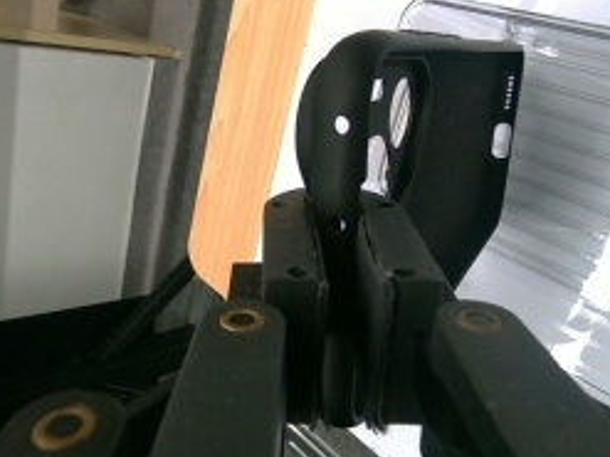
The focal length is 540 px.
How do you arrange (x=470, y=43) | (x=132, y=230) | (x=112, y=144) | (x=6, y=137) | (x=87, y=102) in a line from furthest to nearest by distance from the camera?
(x=132, y=230) → (x=112, y=144) → (x=87, y=102) → (x=6, y=137) → (x=470, y=43)

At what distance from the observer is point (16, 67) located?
3.684 ft

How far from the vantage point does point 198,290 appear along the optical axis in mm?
1477

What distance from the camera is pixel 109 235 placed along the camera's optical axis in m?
1.500

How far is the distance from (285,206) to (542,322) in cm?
17.7

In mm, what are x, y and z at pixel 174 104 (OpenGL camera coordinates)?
(-363, 342, -1450)

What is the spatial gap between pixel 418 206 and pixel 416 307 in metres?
0.086

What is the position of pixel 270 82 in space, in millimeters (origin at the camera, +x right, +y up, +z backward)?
(-23, 96, -348)

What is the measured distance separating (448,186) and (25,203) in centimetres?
132.9

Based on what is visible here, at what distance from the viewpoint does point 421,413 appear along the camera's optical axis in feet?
0.267

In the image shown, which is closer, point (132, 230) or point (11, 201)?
point (11, 201)

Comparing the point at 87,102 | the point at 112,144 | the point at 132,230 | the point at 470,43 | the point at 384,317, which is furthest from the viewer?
the point at 132,230

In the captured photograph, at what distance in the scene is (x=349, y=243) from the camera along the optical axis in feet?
0.317

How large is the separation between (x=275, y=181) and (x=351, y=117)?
0.261m

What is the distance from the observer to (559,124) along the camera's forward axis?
0.226 metres

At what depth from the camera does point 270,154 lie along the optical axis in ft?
1.157

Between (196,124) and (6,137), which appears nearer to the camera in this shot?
(6,137)

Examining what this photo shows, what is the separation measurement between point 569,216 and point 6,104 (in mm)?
1225

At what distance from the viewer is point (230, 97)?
0.388 m

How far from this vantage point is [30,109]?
3.886 feet

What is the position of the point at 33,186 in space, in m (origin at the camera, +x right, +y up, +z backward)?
(-0.665, 0.103, -1.268)

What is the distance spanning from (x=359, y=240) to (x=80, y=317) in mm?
1282

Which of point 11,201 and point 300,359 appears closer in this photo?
point 300,359
